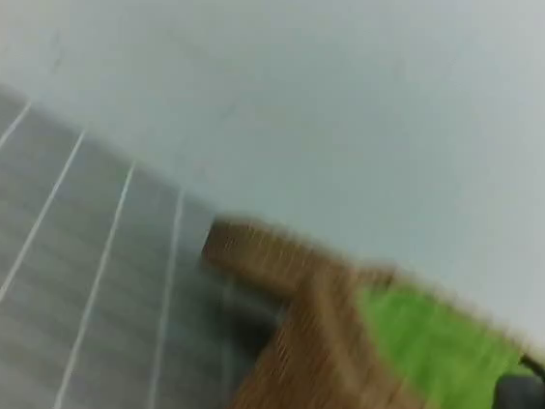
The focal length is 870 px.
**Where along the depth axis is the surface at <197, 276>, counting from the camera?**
63.1cm

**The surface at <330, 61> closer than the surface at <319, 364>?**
No

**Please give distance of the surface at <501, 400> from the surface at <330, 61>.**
57.3cm

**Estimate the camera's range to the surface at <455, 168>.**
69.6cm

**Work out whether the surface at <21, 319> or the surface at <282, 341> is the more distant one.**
The surface at <21, 319>

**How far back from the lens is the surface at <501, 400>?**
10.7cm

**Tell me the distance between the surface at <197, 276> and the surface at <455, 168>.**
22.6cm

